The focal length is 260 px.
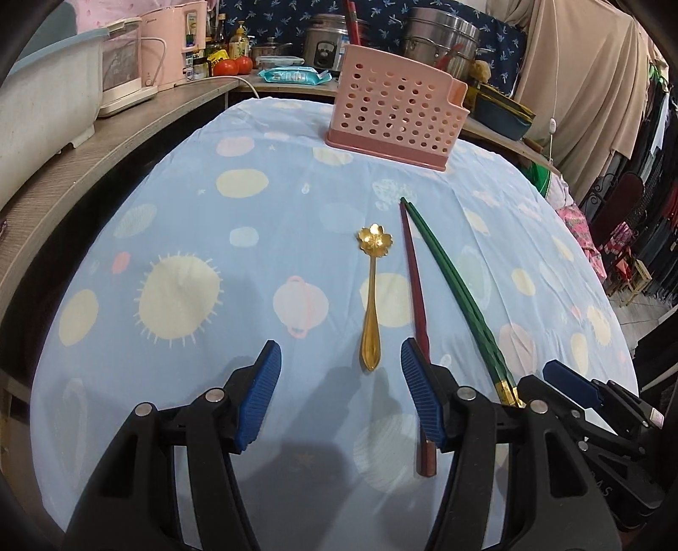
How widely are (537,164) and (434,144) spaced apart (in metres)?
0.830

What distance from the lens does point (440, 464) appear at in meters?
0.107

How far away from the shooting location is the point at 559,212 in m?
0.732

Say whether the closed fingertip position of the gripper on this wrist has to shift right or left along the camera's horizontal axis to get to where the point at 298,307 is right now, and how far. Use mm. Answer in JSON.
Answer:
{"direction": "left", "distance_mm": 25}

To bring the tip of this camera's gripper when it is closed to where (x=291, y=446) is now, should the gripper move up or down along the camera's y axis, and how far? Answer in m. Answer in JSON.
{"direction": "down", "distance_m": 0.049}

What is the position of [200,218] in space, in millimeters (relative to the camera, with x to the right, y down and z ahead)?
(-116, -46, 191)

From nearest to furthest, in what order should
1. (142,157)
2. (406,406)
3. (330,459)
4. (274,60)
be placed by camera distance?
1. (330,459)
2. (406,406)
3. (142,157)
4. (274,60)

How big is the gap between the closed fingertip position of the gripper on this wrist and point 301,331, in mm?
29

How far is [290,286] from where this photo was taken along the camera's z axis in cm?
16.7

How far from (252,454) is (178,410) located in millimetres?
53

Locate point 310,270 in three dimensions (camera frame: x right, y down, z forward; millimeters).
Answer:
(-20, -3, 179)

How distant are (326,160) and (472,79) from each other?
0.957 metres

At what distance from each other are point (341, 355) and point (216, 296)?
0.085 meters

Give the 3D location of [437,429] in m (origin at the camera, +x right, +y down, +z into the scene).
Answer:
(0.030, 0.047, 0.066)

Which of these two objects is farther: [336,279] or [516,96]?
[516,96]

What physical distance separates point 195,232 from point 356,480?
0.199 metres

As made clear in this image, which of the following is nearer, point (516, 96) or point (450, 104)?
point (450, 104)

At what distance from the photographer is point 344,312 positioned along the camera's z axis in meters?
0.162

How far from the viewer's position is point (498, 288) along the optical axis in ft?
0.666

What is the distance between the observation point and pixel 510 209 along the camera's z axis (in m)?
0.312

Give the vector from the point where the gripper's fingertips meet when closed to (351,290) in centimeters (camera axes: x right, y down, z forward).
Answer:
(0.8, -2.5, 4.4)

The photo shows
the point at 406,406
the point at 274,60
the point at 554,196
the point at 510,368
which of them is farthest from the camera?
the point at 554,196

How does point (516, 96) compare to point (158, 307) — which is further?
point (516, 96)

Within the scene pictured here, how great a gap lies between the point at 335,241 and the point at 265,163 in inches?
5.26

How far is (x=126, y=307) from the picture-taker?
129 mm

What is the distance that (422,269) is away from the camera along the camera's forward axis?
0.655 ft

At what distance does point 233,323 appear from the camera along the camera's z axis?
0.467 feet
